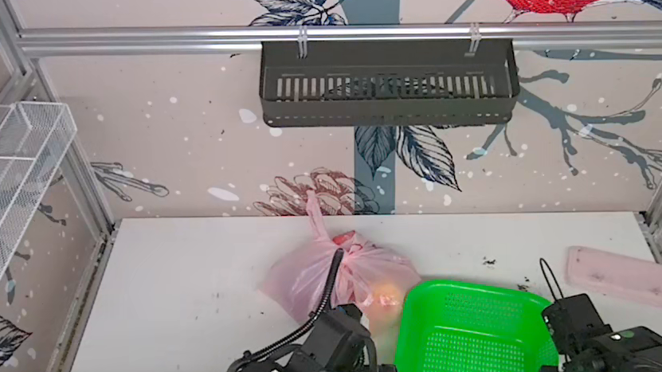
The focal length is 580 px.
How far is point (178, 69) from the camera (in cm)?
104.2
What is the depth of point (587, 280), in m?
1.128
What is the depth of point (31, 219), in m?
0.827
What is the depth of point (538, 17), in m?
0.970
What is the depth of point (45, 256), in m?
1.095
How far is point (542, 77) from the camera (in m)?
1.053
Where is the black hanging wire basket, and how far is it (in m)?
(303, 83), 0.974 m
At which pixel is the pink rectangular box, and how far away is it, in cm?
(636, 278), 110.6 cm
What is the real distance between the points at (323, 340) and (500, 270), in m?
0.637
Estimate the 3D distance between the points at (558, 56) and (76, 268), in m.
1.024
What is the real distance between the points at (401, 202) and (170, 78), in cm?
53.1
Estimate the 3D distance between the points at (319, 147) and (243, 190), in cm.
20.0
